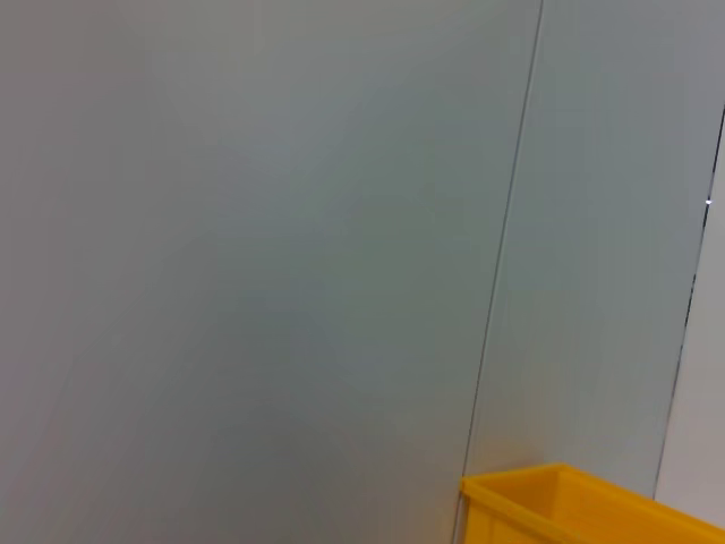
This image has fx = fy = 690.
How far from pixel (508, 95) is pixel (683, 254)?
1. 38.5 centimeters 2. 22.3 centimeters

1. 38.5 centimeters

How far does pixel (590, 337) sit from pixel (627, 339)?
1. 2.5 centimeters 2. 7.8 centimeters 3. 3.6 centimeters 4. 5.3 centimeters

2. 7.8 centimeters

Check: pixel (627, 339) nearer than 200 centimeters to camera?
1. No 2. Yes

2. Yes

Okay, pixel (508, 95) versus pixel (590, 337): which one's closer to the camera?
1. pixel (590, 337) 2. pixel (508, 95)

2. pixel (508, 95)

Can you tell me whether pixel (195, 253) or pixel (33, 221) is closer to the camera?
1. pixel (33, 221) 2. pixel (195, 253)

1. pixel (33, 221)

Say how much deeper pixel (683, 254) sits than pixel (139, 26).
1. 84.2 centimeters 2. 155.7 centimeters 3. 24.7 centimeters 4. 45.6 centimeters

4. 45.6 centimeters

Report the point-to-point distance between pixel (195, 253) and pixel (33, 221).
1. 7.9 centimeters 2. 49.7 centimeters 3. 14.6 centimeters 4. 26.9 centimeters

1. 7.9 centimeters

